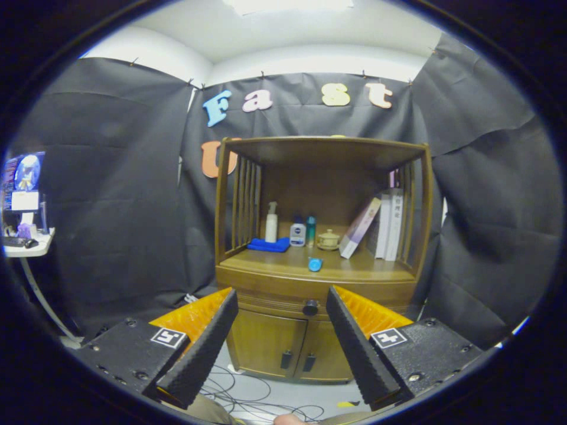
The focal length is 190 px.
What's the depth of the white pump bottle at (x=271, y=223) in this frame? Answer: 0.773 meters
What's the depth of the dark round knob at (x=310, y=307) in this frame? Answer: 0.397 meters
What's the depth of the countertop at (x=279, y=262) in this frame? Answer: 0.551 meters
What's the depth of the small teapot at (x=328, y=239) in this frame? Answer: 0.698 meters
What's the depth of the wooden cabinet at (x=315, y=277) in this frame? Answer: 0.441 meters
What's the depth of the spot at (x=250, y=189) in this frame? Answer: 0.711 meters
